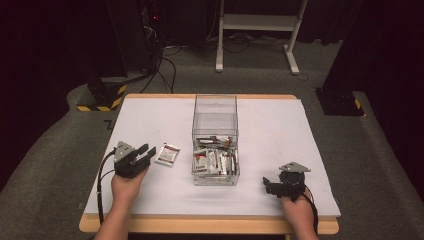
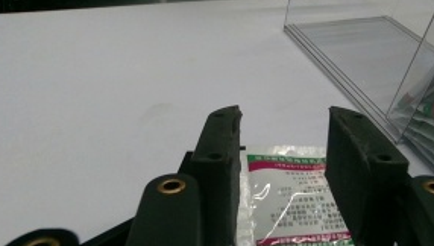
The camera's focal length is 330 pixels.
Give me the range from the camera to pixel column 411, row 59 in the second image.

19.9 cm

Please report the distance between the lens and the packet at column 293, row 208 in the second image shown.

19.2 cm

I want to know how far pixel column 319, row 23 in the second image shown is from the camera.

28.9 cm

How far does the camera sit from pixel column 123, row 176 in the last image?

20.7 cm

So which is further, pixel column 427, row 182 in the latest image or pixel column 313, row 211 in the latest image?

Pixel column 313, row 211 in the latest image

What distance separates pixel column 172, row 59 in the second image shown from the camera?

30.3 cm

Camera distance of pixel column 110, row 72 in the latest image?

28.5 cm

